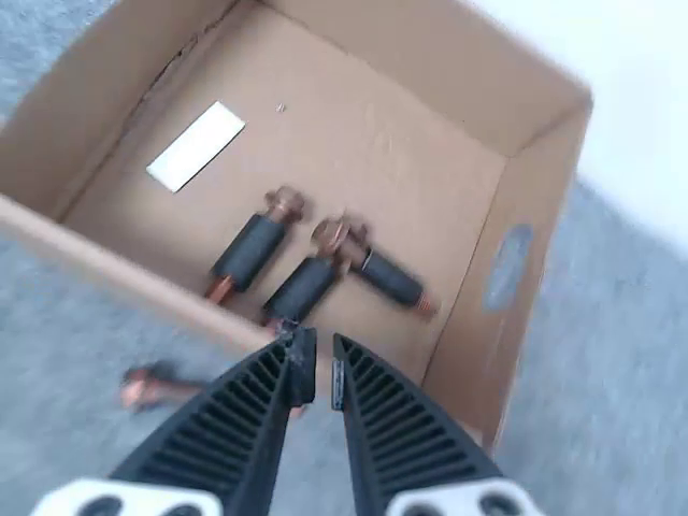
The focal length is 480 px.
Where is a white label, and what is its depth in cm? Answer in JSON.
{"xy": [216, 128], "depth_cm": 23.8}
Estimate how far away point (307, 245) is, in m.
0.241
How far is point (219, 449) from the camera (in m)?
0.088
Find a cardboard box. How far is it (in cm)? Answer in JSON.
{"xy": [424, 124], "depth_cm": 28.1}
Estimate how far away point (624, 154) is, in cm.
28.9
